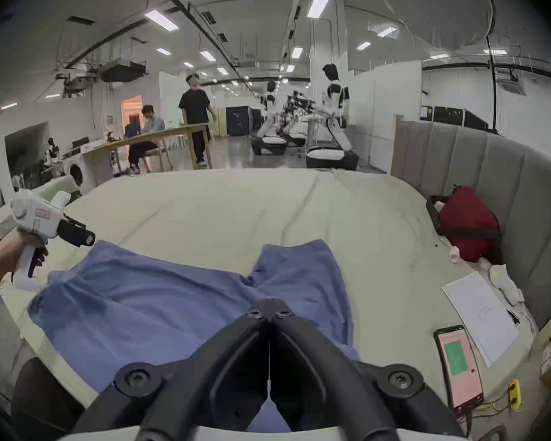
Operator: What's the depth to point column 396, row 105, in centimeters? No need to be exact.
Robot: 202 cm
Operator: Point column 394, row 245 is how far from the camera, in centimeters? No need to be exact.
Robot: 42 cm
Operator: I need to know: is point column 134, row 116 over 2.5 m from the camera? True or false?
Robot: true
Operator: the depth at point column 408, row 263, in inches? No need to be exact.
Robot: 14 in
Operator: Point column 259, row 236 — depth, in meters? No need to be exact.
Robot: 0.46 m
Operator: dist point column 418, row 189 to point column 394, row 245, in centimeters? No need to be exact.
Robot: 52 cm
